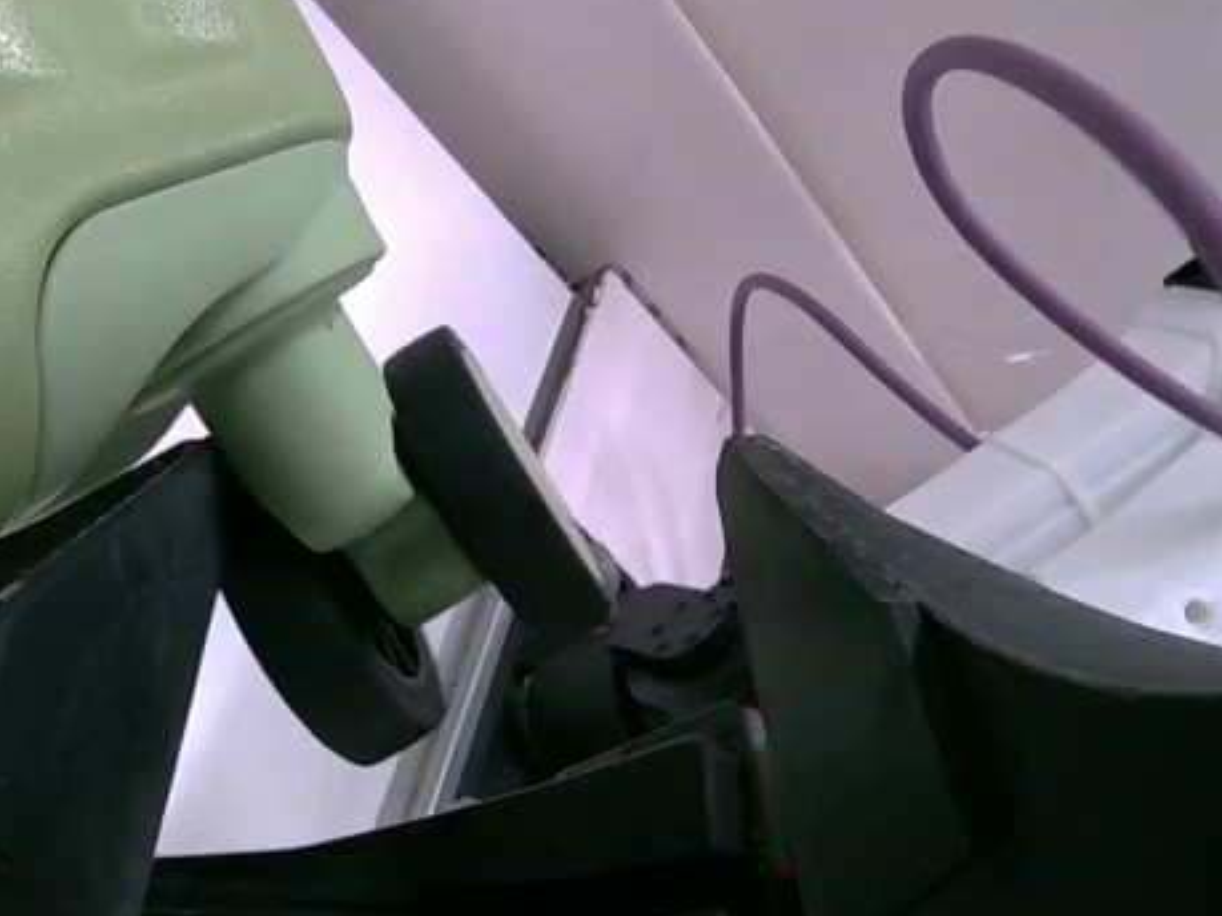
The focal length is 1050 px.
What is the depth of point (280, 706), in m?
0.373
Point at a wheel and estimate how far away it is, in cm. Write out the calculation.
Location: (331, 672)
Endpoints: (267, 673), (361, 579)
Apparent size = sqrt((361 - 267)^2 + (673 - 579)^2) = 133 px
Physical size ≈ 2.0 cm
Depth = focal length * physical size / apparent size = 1050 * 2.0 / 133 = 15.8 cm
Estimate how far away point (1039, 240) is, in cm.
59.7
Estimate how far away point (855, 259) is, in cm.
62.7
